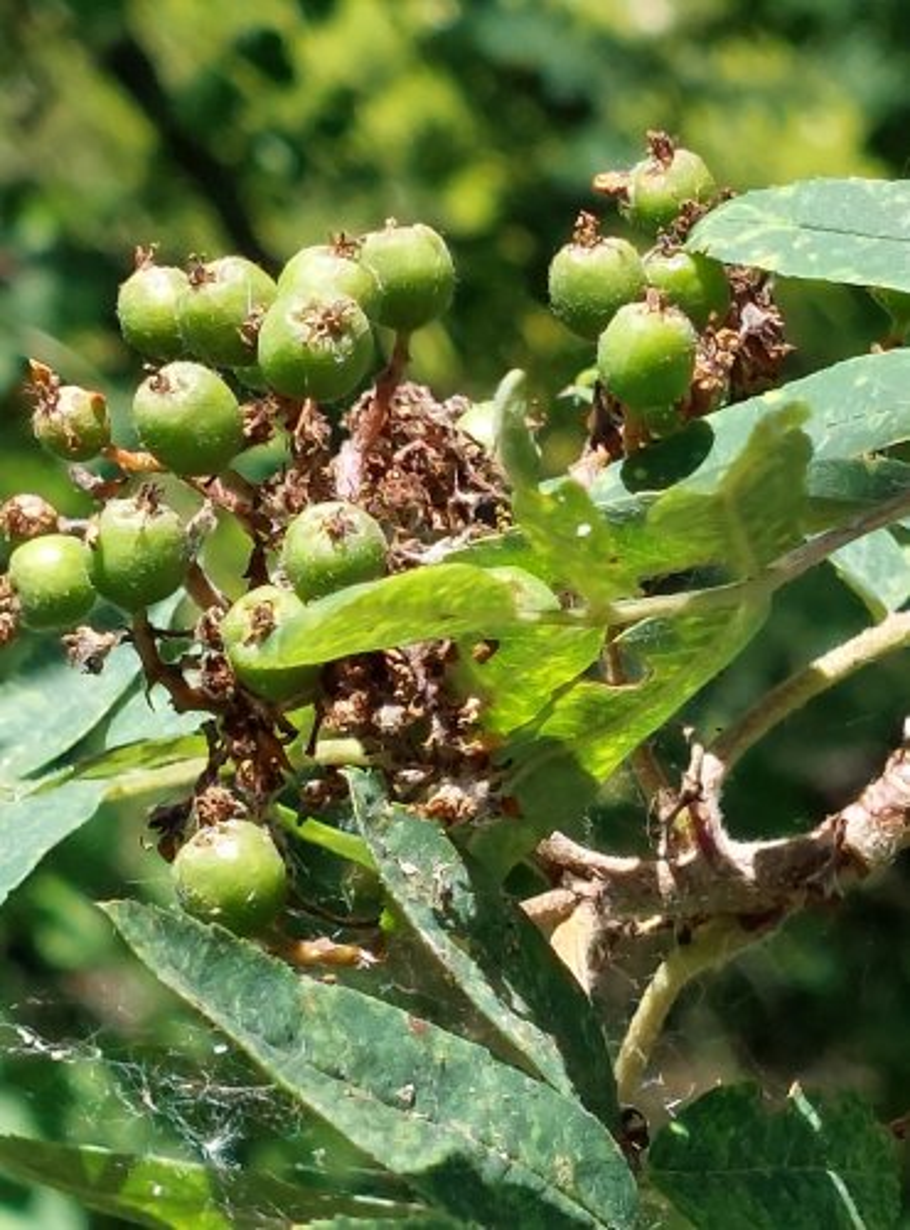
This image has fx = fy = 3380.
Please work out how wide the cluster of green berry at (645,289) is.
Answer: 1.4 cm.
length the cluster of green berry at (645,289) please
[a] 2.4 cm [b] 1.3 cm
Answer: [a]
